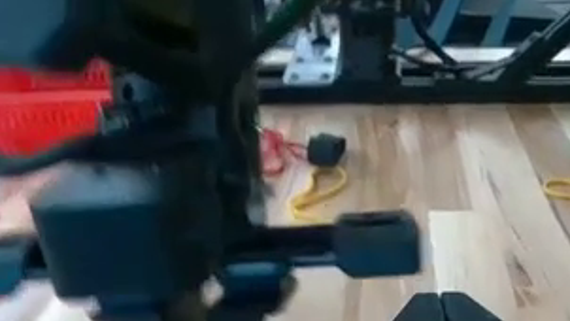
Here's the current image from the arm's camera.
point (353,150) range from camera:
52 centimetres
point (83,270) ↔ point (55,320) distance:
19 centimetres
camera-to-point (370,310) distance:
33 centimetres
viewer distance to point (55,320):
35 centimetres
point (195,152) depth:
20 centimetres
